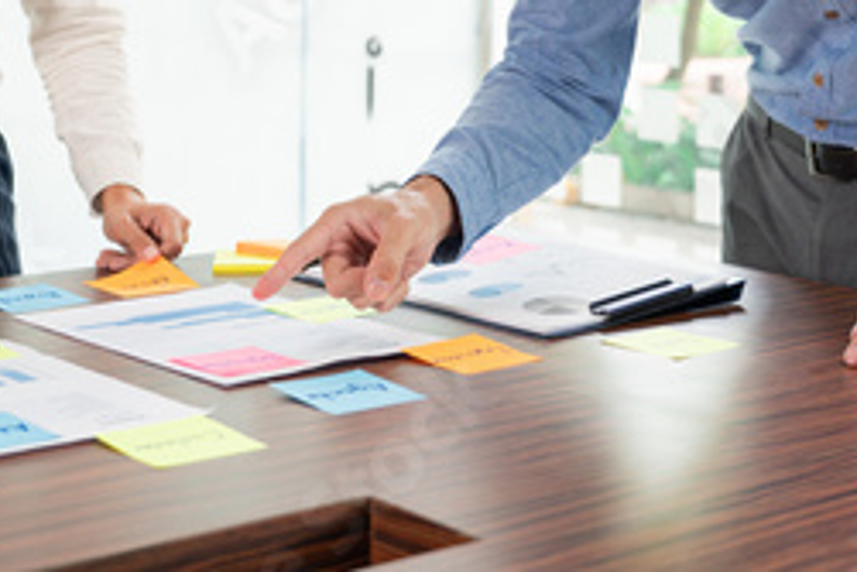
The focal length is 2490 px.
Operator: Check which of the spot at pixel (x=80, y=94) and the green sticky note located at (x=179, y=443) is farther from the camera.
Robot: My answer is the spot at pixel (x=80, y=94).
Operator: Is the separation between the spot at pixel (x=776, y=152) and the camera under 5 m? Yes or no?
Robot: Yes.
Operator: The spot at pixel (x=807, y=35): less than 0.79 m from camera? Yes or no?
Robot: No.
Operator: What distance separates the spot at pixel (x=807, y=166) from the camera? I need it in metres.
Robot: That's 1.94 m.
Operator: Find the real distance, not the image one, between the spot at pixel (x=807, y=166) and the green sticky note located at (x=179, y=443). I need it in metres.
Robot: That's roughly 0.75 m.
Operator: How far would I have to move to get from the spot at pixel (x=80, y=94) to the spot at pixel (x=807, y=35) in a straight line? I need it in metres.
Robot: I get 0.63 m.
